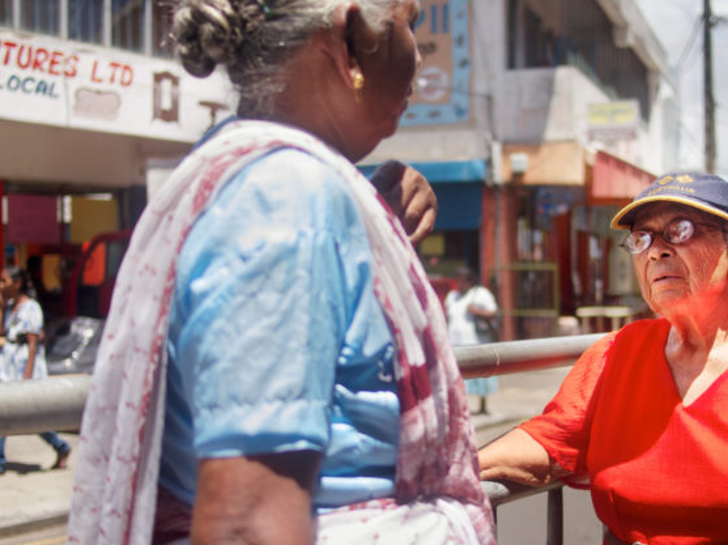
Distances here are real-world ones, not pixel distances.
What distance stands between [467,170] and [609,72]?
817 centimetres

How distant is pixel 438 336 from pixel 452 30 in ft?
53.0

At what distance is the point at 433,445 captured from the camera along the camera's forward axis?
1131 millimetres

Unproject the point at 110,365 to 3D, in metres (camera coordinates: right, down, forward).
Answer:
(-0.30, 0.11, 1.07)

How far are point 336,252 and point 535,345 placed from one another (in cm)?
123

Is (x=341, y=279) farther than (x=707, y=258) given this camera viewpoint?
No

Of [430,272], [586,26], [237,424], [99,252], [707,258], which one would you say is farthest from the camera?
[586,26]

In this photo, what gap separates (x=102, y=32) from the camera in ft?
42.7

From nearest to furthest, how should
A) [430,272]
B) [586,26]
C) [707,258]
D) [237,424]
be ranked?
[237,424], [707,258], [430,272], [586,26]

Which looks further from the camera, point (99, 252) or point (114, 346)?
point (99, 252)

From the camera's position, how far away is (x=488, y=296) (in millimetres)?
11031

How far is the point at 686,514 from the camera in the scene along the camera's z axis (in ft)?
5.83

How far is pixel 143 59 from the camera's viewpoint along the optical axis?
13.1m

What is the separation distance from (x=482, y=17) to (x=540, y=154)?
274cm

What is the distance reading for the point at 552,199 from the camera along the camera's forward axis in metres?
17.7

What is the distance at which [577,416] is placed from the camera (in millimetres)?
2065

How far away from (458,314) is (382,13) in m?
9.77

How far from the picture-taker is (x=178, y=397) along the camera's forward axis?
1.09 metres

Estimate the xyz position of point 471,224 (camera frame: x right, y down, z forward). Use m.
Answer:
(1.98, -0.89, 16.21)

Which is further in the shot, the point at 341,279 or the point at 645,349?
the point at 645,349

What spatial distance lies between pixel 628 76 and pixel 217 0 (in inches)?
935

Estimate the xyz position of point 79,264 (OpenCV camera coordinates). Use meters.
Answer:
(-4.53, -0.11, 14.42)

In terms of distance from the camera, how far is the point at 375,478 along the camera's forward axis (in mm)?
1111
